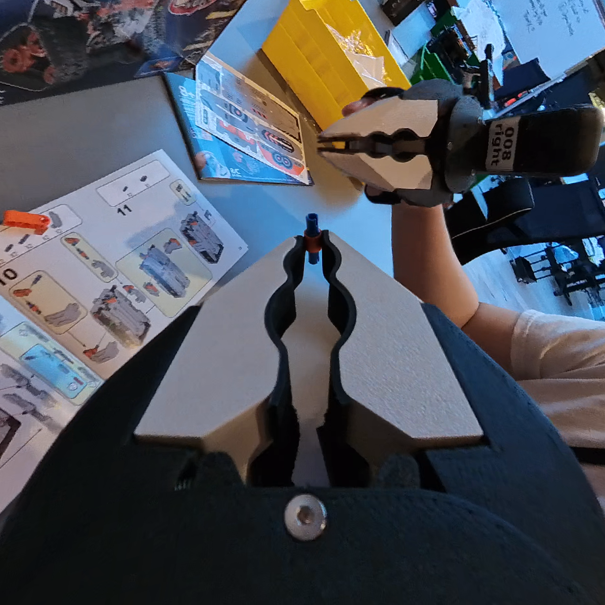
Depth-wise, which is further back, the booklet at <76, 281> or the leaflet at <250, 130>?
leaflet

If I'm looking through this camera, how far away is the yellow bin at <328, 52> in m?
0.464

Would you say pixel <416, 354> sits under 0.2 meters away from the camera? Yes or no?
Yes

